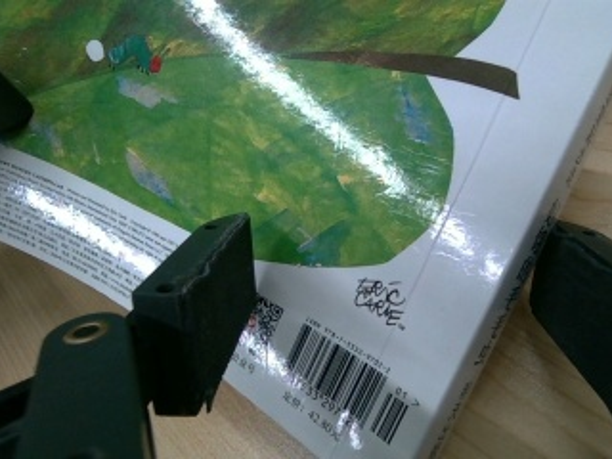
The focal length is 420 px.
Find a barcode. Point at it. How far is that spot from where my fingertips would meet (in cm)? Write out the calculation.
Where the fingertips would meet: at (391, 253), depth ~ 11.2 cm
Barcode: at (341, 377), depth ~ 8.3 cm
Ahead = object depth - fingertip depth = 8.3 - 11.2 = -2.9 cm
Right of the fingertips ~ -1.2 cm
Down from the fingertips ~ 2.3 cm
Total distance = sqrt(ahead**2 + right**2 + down**2) = sqrt((-2.9)**2 + (-1.2)**2 + 2.3**2) = 3.9 cm
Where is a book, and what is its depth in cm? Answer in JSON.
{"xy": [381, 123], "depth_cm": 8.5}
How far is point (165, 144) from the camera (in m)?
0.101
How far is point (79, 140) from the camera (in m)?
0.115
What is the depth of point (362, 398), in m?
0.082
